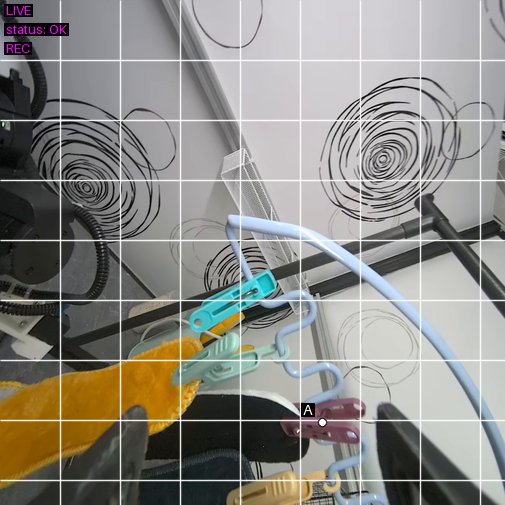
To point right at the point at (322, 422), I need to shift 46 mm to the right and 128 mm down.
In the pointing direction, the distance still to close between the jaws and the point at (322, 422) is 83 mm.
